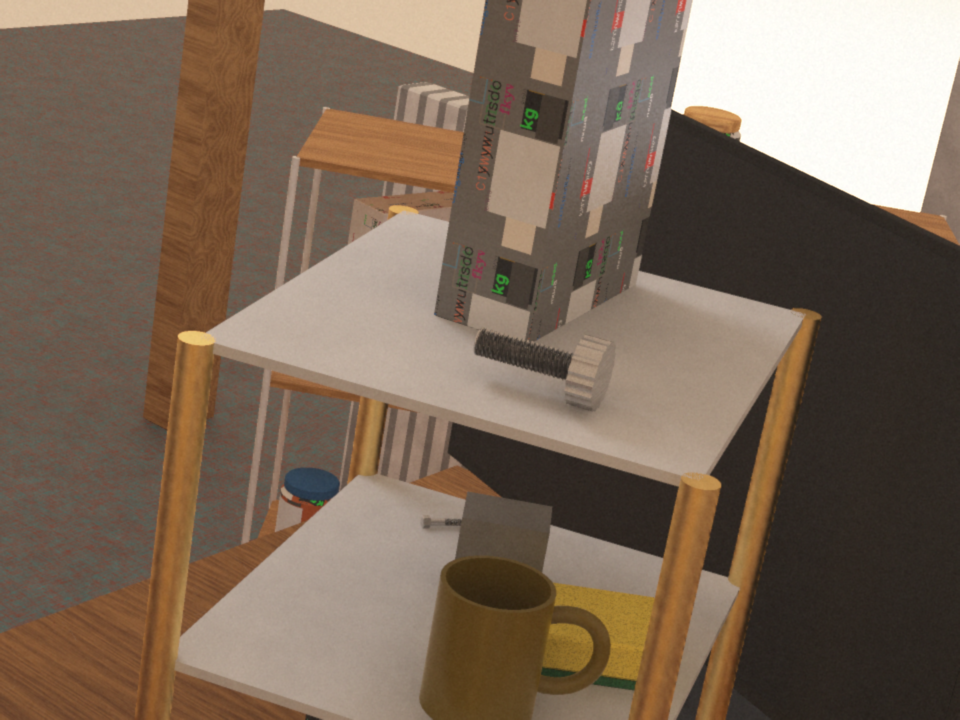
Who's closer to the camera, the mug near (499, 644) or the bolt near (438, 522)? The mug
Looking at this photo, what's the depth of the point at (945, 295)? 1.23 m
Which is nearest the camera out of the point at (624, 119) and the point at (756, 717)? The point at (624, 119)
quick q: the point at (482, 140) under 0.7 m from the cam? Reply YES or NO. NO
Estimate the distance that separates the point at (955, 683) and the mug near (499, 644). 0.35 m
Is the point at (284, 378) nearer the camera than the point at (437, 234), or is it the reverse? The point at (437, 234)
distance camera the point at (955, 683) 1.24 m
